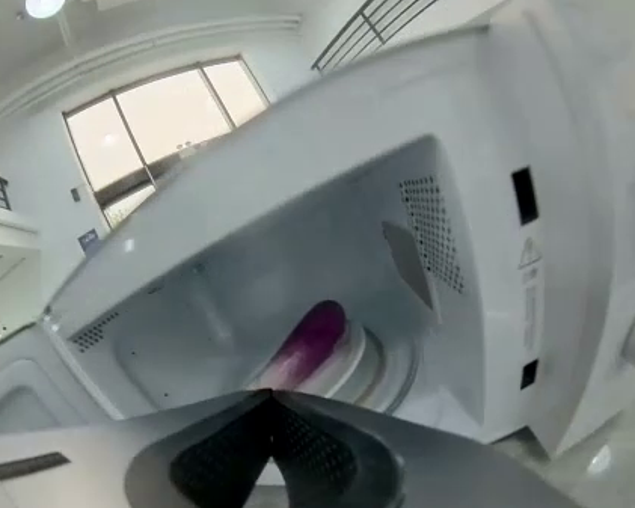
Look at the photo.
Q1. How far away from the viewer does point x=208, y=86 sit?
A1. 331.2 cm

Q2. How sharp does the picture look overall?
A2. The picture looks somewhat soft and blurry, with little fine detail.

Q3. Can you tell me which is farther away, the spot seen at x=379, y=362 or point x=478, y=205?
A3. The spot seen at x=379, y=362

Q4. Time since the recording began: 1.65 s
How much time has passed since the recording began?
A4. 1.65 seconds

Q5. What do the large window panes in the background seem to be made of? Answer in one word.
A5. Glass

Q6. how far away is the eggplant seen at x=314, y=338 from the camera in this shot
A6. 22.5 cm

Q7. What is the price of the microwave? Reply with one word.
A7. Unknown

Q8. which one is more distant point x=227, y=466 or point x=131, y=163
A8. Point x=131, y=163

